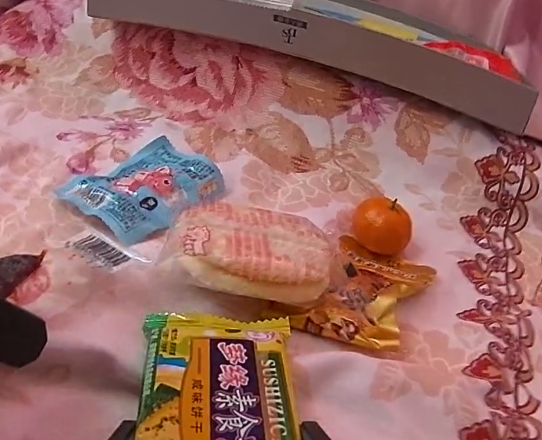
**Question:** How far apart, point to point, are pixel (x=308, y=362) and pixel (x=306, y=30), in millimetres? A rough figure will do. Say it as you would aloud.
**Answer:** two hundred thirty-one millimetres

**Question:** Taking depth into account, what's the distance between pixel (x=232, y=43) and pixel (x=280, y=197), in millimetres? A rough figure will do. Say it as you would aloud.
**Answer:** one hundred thirty-nine millimetres

**Question:** Between pixel (x=306, y=30) and pixel (x=308, y=362), which is at greater depth?
**Answer:** pixel (x=306, y=30)

**Question:** What's the camera's distance to pixel (x=232, y=43), in millimetres? A rough figure will do. Say it as you would aloud.
**Answer:** three hundred seventy-two millimetres

